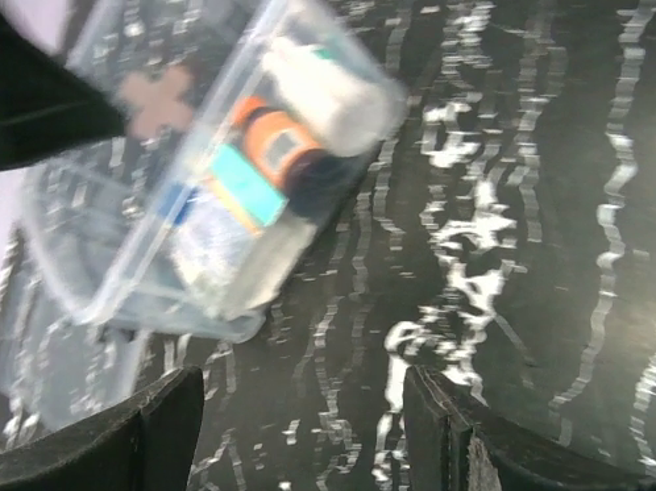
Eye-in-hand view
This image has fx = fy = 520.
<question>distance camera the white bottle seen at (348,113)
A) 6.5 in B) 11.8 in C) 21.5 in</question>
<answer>B) 11.8 in</answer>
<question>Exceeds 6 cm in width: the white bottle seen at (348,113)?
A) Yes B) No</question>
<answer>B) No</answer>
